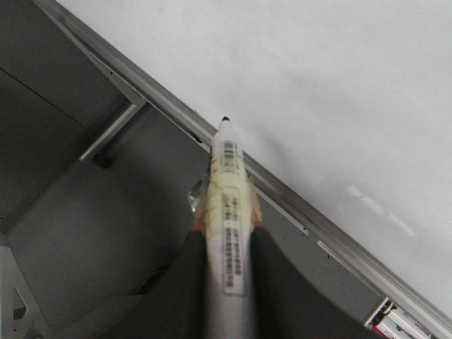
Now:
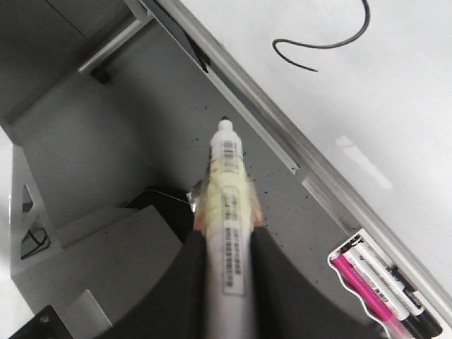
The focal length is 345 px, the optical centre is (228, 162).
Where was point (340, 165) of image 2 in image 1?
[345, 223]
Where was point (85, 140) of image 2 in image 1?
[90, 228]
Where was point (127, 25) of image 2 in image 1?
[124, 110]
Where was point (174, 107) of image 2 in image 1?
[176, 181]
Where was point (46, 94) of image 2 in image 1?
[49, 188]
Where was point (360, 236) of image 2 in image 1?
[391, 302]
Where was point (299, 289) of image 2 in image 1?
on the gripper
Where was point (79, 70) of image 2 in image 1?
[80, 159]
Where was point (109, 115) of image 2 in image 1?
[112, 199]
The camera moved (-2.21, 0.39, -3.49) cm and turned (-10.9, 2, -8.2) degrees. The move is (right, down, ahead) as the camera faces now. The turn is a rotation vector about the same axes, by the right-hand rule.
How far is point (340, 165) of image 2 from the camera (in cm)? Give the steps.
Same point in image 1: (345, 223)
Lens distortion: small
With the camera's turn undone = (345, 223) rotated by (10.9, -2, 8.2) degrees = (325, 171)
Shift in x = 325 − 340 = -15 px
Pixels from centre = 325 − 228 = 97 px
Depth = (focal length × move right − pixels from centre × move ahead) ÷ shift = (345 × (-2.21) − 97 × (-3.49)) ÷ (-15) = (-762.45 − (-338.53)) ÷ (-15) = -423.92 ÷ (-15) = 28.3 cm
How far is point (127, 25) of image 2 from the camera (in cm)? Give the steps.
Same point in image 1: (124, 110)
Lens distortion: small
With the camera's turn undone = (124, 110) rotated by (10.9, -2, 8.2) degrees = (119, 23)
Shift in x = 119 − 127 = -8 px, too small to triangulate
Depth ≈ 124.9 cm
